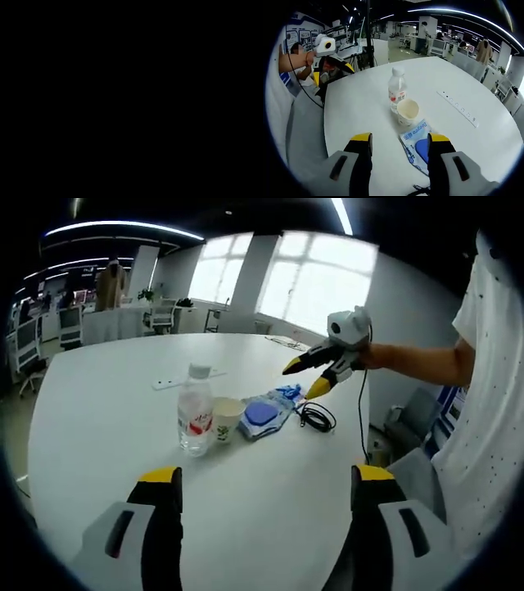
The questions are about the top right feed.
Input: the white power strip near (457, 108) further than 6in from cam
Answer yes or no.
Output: yes
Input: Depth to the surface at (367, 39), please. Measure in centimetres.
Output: about 55.8cm
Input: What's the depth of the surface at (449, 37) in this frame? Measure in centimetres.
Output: about 231.2cm
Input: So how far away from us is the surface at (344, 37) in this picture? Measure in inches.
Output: about 112.5in
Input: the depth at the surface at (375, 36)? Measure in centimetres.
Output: about 402.1cm
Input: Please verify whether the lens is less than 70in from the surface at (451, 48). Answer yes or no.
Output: no
